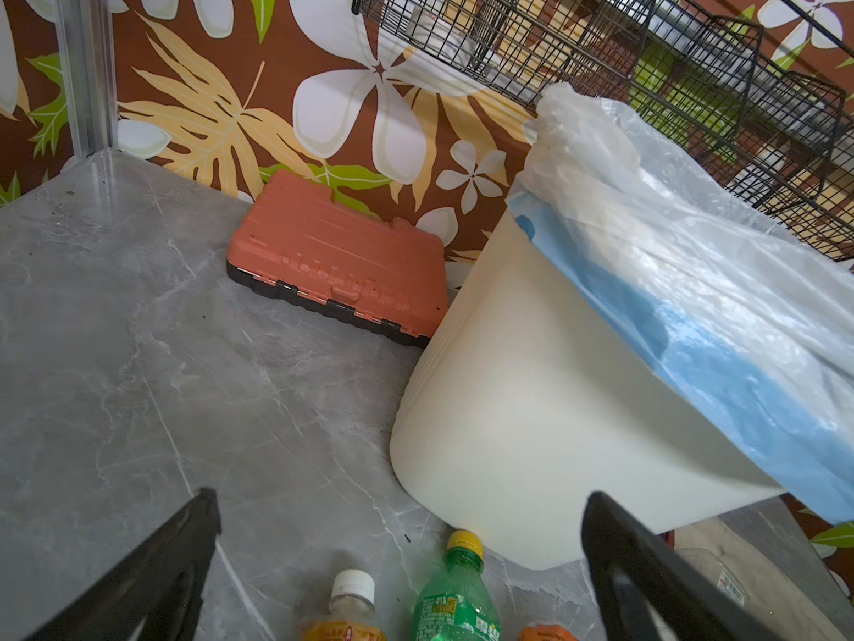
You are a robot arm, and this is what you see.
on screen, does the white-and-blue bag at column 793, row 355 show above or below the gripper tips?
above
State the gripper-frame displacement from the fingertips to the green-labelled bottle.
1.6 inches right, 7.6 inches down, 2.9 inches forward
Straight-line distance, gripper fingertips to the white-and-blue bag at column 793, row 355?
around 6.0 inches
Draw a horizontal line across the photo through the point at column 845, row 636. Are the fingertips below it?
no
